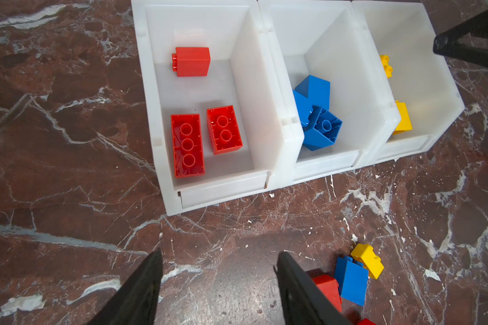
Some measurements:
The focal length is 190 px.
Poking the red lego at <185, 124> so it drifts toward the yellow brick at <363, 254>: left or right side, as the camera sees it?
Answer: Left.
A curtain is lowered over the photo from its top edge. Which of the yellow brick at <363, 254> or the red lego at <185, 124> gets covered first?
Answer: The red lego.
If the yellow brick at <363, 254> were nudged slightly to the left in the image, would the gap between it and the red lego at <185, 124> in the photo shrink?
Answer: Yes.
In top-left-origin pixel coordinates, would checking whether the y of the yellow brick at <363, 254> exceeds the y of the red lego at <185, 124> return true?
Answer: Yes.
